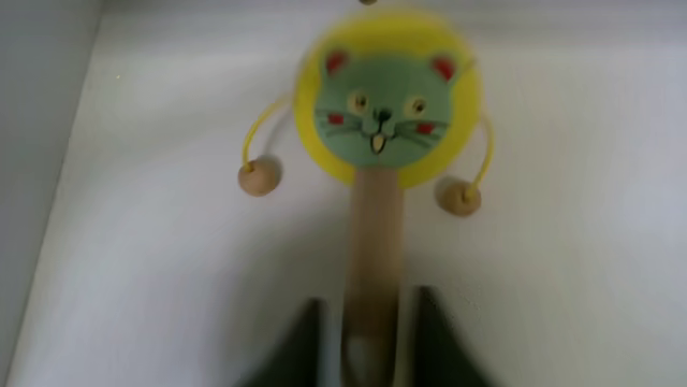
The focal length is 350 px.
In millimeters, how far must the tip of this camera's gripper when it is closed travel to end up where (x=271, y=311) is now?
29

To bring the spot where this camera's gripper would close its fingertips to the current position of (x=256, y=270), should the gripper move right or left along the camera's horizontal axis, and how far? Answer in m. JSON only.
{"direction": "left", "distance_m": 0.029}

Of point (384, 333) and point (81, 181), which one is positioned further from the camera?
point (81, 181)

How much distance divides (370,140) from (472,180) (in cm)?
4.3

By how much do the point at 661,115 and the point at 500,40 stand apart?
0.067m

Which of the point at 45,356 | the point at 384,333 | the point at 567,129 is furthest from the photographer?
the point at 567,129

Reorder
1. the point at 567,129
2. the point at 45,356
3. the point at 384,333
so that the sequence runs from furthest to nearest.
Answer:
the point at 567,129 > the point at 45,356 > the point at 384,333

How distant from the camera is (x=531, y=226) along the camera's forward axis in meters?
0.122

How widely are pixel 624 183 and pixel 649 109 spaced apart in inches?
1.35

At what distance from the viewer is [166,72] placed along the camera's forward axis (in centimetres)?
14.1

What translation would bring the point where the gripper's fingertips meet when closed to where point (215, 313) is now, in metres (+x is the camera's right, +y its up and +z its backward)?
(-0.042, -0.008, -0.016)

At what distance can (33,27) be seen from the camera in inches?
4.79

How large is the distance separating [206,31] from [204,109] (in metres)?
0.037

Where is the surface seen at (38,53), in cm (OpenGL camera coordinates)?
(-10.7, 5.0, -12.3)

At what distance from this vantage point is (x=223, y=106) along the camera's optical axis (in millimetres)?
137

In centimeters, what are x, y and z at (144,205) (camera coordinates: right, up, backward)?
(-7.1, -0.3, -12.6)

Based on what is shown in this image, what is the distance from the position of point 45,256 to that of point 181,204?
49mm

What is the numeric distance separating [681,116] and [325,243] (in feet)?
0.469

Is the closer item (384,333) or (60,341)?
(384,333)

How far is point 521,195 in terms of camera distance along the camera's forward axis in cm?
12.5

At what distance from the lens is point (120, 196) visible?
0.127 m

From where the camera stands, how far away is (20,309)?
113 mm

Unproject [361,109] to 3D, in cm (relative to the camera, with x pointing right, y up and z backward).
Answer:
(0.6, 2.8, -11.2)

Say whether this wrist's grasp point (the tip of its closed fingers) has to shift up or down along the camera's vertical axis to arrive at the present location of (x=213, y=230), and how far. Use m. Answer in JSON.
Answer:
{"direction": "up", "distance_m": 0.019}

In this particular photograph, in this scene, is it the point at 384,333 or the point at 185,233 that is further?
the point at 185,233

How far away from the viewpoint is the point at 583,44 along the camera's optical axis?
143 mm

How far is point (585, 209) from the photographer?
0.405 ft
